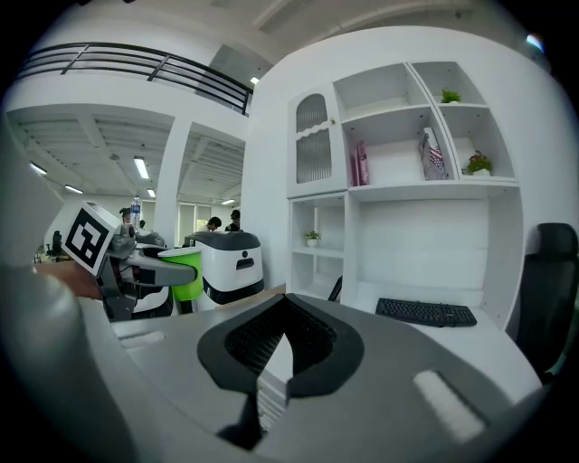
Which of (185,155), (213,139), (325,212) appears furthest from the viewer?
(185,155)

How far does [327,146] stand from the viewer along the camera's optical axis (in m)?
0.525

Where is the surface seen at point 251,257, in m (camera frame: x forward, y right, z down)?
(1.004, -0.289, 0.211)

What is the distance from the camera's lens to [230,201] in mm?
4381

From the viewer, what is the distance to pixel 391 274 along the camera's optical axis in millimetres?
581

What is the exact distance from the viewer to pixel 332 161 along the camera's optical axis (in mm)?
508

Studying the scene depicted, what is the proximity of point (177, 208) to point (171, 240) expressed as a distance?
13.867 ft

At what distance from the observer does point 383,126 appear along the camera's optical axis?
17.47 inches

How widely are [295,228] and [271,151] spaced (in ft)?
3.234

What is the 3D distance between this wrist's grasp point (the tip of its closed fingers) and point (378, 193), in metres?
0.553

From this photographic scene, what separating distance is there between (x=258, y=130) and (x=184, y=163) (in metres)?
2.000

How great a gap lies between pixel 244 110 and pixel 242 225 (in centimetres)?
191.0

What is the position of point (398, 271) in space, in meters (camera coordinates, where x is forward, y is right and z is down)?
(0.558, 0.543, 0.210)

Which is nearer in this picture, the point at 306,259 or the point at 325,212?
the point at 306,259

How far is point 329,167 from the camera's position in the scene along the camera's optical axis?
521 mm

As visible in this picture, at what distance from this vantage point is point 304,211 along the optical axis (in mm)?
728

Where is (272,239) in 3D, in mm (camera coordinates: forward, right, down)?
(1200, -146, 86)

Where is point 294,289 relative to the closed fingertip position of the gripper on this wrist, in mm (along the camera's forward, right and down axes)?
(564, 34, 258)

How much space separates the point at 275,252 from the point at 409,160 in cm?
111.4

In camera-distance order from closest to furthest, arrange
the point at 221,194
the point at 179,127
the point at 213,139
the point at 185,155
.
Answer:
the point at 179,127, the point at 213,139, the point at 185,155, the point at 221,194

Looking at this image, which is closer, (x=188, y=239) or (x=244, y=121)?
(x=188, y=239)

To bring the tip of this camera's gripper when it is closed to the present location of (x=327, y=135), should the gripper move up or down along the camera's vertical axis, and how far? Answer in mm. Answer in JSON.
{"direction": "up", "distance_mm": 469}

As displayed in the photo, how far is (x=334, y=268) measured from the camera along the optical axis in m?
0.786

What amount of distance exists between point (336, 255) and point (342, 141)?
0.462m

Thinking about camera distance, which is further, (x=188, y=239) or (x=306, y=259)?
(x=188, y=239)

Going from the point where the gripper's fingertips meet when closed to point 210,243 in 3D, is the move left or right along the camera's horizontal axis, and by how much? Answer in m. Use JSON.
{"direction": "left", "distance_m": 0.522}

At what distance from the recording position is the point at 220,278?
81.3 centimetres
